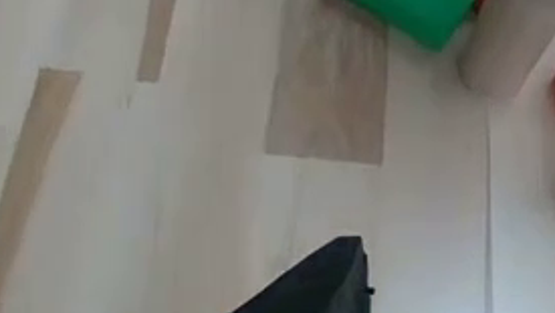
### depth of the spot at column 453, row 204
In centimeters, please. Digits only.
24.6

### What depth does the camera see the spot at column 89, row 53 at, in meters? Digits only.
0.272

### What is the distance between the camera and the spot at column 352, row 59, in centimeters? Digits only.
27.2

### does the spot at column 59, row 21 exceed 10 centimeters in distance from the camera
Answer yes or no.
yes

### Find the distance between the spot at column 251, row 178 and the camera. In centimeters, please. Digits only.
25.1

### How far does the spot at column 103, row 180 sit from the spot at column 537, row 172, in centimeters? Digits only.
16.6

